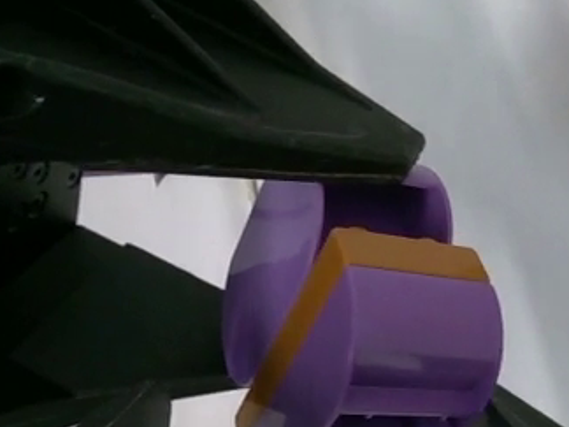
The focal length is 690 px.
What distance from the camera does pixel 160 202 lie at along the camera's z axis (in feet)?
1.78

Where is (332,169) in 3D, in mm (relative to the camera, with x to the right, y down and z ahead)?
(9, -8, 133)

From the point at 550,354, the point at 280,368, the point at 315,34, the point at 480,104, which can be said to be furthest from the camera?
the point at 315,34

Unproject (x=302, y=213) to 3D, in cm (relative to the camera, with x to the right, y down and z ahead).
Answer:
(0.4, 0.0, 14.2)

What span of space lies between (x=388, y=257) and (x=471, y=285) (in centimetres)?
1.6

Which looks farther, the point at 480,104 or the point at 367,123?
the point at 480,104

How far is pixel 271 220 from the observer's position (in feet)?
0.51

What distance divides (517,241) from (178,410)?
0.32m

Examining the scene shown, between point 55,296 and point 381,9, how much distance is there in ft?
0.70

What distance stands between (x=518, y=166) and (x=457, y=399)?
15.4 centimetres

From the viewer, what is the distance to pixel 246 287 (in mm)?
162

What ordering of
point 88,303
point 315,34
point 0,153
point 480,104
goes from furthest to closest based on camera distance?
point 315,34 → point 480,104 → point 88,303 → point 0,153

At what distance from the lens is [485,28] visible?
0.894 ft

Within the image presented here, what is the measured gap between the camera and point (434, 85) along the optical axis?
295 millimetres

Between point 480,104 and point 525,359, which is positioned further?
point 480,104

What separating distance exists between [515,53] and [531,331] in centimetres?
10.2

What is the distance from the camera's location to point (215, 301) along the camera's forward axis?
0.628 feet

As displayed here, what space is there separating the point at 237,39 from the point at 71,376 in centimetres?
8.5

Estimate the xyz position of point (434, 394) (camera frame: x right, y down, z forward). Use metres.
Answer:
(0.026, 0.032, 0.118)

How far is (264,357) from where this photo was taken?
146 mm

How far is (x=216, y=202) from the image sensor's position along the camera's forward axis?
45.7 centimetres

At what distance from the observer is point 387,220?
0.465ft

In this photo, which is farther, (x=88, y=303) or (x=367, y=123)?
(x=88, y=303)
